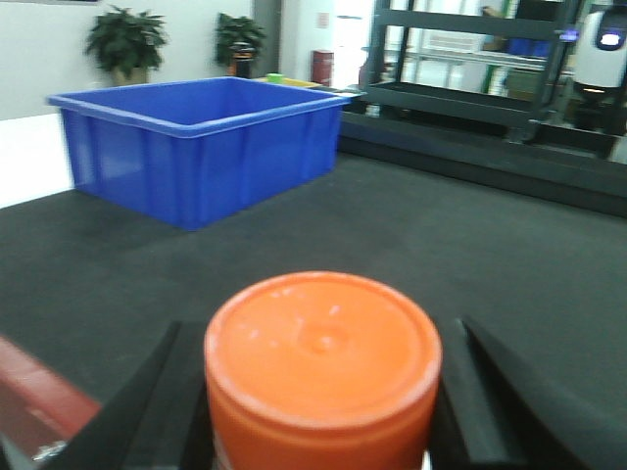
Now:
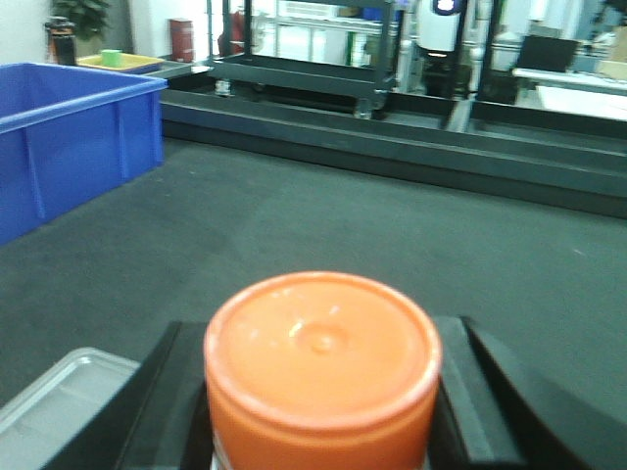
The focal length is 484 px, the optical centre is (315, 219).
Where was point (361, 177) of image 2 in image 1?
[524, 199]
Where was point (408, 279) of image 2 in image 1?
[585, 295]
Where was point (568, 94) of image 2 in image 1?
out of view
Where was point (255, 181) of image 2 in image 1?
[417, 193]
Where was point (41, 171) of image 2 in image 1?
[250, 164]
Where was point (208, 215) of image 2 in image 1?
[378, 217]
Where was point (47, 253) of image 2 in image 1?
[250, 231]
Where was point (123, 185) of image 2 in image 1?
[302, 185]
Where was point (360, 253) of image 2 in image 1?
[530, 265]
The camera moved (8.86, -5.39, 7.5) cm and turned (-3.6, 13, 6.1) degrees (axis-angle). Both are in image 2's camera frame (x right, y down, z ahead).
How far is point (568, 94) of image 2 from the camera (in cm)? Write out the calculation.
Match in image 1: out of view, so can't triangulate
Depth ≈ 216.0 cm
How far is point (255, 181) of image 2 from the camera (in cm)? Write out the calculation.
Match in image 1: (417, 193)
Lens distortion: small
Corrected for the turn = (417, 193) rotated by (3.6, -13, -6.1) degrees = (301, 158)
Shift in x = 301 − 255 = 46 px
Pixels from centre = 301 − 315 = -14 px
Depth = (focal length × move right − pixels from centre × move ahead) / shift = (484 × 8.86 − (-14) × 7.5) / 46 = (4288.24 − (-105)) / 46 = 4393.24 / 46 = 95.5 cm
